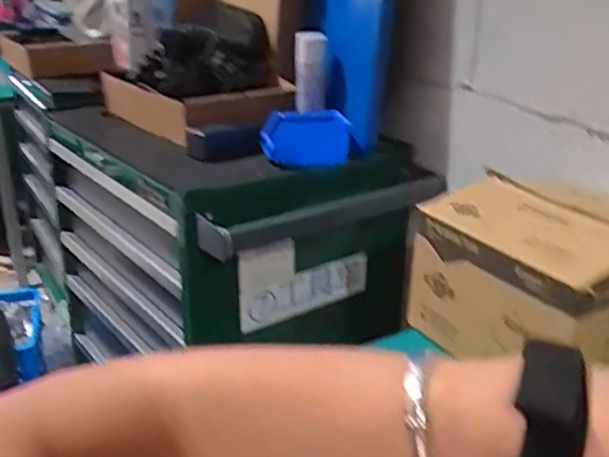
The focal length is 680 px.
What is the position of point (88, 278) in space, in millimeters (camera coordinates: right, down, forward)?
(-547, 128, 1742)

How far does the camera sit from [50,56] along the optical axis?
1.60 meters

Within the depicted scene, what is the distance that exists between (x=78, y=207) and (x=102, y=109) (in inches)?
9.60

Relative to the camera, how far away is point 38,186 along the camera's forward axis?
2.29 m

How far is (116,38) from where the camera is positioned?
5.018 ft

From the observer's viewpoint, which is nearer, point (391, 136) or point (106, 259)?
point (391, 136)

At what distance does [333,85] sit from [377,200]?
0.26m

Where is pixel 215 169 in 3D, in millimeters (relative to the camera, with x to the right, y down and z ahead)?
(-156, -102, 1195)

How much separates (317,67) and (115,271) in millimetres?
839

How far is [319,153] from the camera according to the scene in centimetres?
112.2

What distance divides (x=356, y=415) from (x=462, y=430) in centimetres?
5.0

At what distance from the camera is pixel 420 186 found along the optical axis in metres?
1.10

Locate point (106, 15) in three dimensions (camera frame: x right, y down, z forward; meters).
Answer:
(-0.418, -0.449, 1.453)

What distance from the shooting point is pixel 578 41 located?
871 millimetres

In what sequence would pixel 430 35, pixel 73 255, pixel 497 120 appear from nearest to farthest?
pixel 497 120 < pixel 430 35 < pixel 73 255

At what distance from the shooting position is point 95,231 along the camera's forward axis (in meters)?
1.60

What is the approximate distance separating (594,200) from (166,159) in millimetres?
728

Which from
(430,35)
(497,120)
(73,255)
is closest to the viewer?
(497,120)

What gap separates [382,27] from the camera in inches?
42.86

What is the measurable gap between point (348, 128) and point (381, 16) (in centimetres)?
18.4

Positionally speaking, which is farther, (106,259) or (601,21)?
(106,259)

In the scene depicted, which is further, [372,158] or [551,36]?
[372,158]

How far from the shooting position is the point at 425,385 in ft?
0.85
